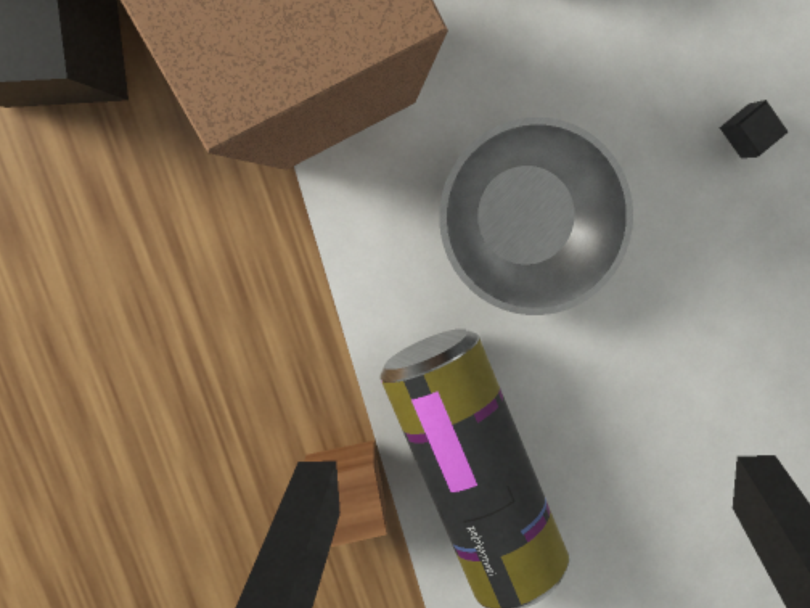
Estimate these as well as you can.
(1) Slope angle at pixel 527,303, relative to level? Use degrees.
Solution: 66
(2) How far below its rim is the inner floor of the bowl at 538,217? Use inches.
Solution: 1.1
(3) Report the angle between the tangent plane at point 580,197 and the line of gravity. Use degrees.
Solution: 50
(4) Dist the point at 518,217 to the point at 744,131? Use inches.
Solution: 5.0
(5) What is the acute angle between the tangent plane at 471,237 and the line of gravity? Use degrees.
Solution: 47
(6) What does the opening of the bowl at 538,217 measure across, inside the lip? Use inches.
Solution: 3.6
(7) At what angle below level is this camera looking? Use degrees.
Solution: 81
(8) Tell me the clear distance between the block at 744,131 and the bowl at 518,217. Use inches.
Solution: 2.8
